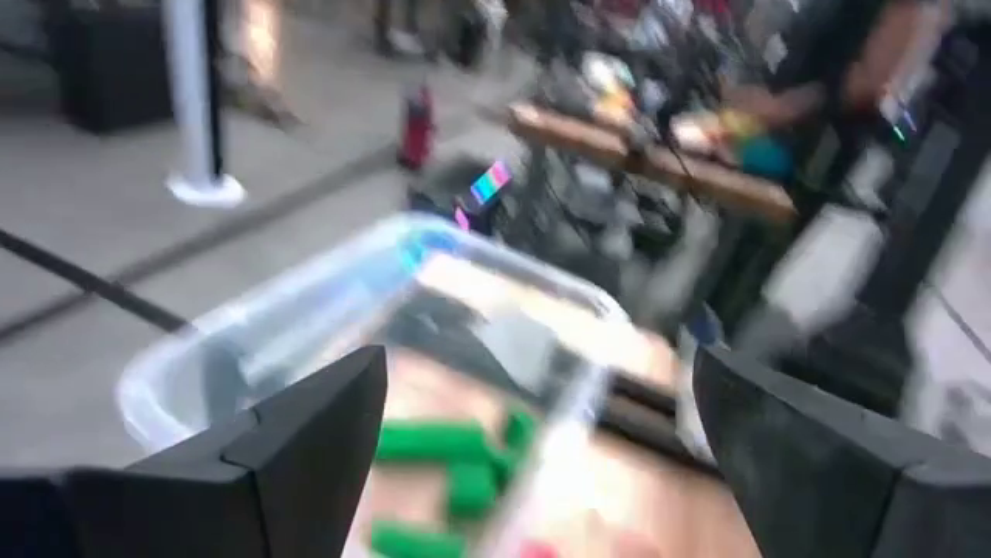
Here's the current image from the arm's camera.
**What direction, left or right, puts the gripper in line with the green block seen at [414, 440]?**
I'm going with left.

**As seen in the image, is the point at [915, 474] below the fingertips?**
Yes.

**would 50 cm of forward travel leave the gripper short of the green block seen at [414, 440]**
no

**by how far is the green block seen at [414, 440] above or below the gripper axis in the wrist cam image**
17.9 cm down relative to the gripper axis.

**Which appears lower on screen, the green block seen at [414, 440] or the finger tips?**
In the photo, the green block seen at [414, 440] appears lower than the finger tips.

